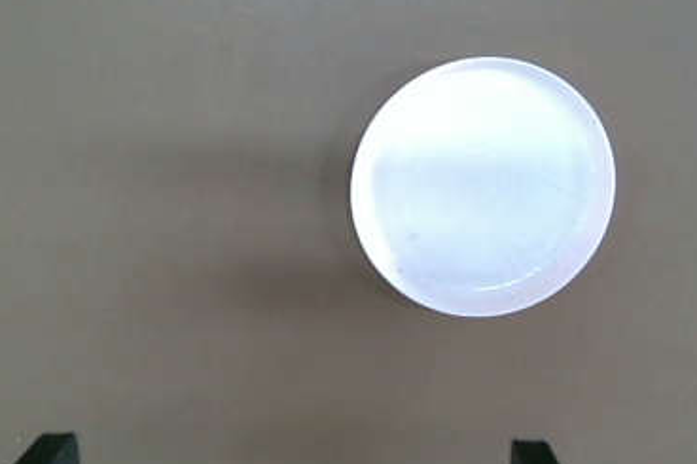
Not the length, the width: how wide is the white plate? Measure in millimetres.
around 185 mm
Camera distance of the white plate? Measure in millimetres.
around 521 mm
